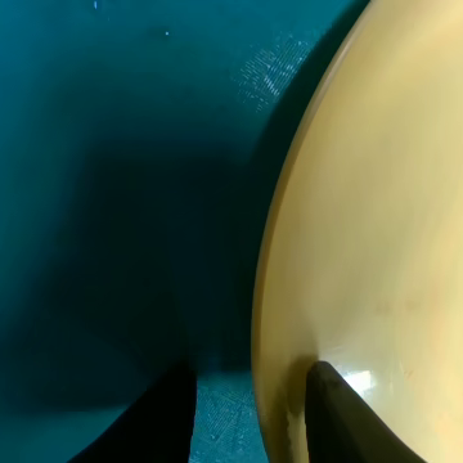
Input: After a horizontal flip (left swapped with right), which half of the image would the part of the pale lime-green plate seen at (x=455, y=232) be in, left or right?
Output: left
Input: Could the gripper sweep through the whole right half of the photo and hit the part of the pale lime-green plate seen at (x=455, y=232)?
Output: yes
